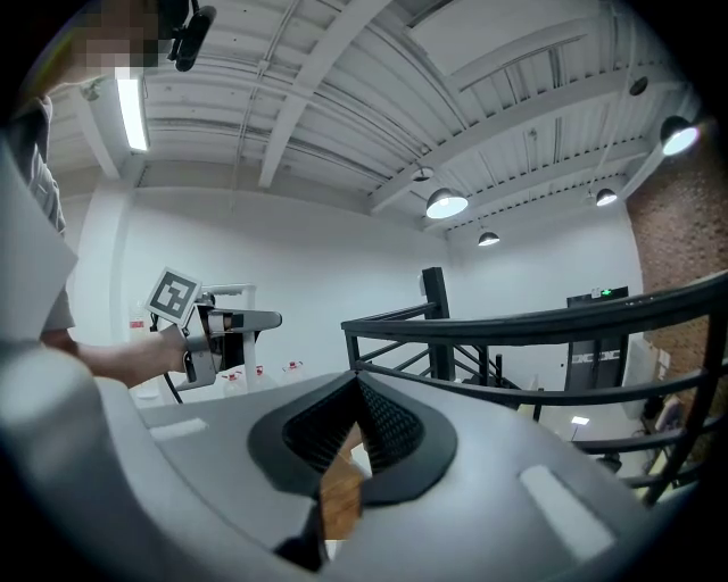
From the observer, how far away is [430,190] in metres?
3.022

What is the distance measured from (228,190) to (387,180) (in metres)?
2.391

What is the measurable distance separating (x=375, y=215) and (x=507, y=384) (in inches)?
212.02

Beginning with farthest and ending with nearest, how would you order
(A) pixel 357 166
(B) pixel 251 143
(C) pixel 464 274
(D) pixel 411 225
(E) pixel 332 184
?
1. (C) pixel 464 274
2. (D) pixel 411 225
3. (E) pixel 332 184
4. (A) pixel 357 166
5. (B) pixel 251 143

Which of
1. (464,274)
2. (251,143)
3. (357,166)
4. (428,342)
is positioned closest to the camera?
(428,342)

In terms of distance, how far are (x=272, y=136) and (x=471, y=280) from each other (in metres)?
5.773

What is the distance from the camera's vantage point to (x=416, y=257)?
3914 millimetres

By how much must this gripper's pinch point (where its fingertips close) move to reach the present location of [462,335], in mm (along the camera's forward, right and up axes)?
(354, 314, -94)

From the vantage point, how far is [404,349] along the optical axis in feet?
10.713

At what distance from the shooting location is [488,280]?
4423mm

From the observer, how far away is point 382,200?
279.0 centimetres

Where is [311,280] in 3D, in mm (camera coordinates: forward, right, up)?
(2268, -660, 93)

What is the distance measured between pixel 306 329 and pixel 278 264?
0.903 m

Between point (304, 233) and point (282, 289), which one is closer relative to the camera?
point (282, 289)

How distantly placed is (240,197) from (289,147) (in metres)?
0.862

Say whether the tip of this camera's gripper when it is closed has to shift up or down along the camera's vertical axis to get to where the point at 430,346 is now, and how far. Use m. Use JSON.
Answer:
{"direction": "down", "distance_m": 0.492}

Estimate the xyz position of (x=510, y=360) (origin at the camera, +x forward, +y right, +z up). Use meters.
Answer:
(3.647, 4.159, -2.050)

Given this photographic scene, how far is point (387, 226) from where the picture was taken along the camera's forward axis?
132.02 inches

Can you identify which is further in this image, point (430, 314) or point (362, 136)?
point (362, 136)

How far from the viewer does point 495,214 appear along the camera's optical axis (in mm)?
4082

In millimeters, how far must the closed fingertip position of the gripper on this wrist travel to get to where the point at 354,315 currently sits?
2563

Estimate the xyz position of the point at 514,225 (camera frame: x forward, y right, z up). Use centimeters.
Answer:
(370.6, 434.1, 172.7)

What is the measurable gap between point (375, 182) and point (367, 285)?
1.795 m

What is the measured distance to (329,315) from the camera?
2.376m

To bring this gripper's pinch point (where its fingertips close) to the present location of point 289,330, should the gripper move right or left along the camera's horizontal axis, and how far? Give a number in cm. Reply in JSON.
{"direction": "left", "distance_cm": 86.6}

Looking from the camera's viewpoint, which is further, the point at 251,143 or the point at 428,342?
the point at 251,143

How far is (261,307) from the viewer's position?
6.030ft
